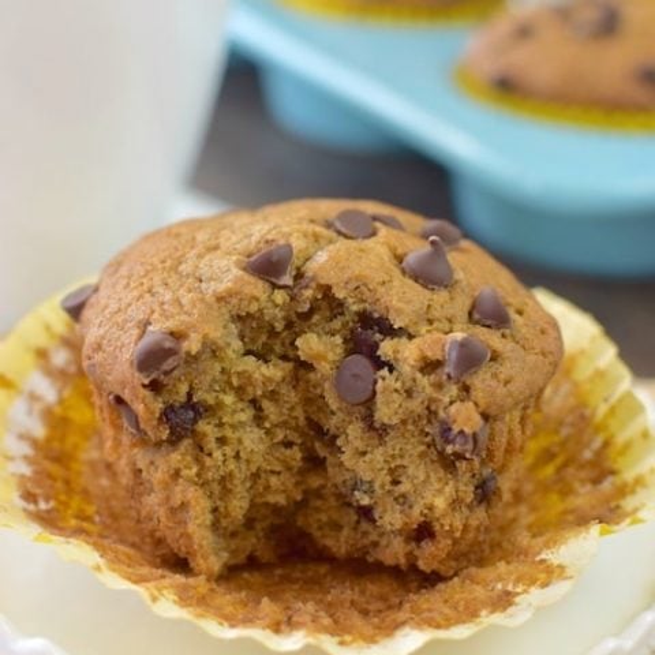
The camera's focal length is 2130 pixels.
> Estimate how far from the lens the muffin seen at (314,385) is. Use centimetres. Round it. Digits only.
31
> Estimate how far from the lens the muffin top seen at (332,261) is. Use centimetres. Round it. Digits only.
31
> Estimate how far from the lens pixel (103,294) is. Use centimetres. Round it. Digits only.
32
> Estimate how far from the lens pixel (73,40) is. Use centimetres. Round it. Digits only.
39
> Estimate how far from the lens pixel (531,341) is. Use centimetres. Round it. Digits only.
32
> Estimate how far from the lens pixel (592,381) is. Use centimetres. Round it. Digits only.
35
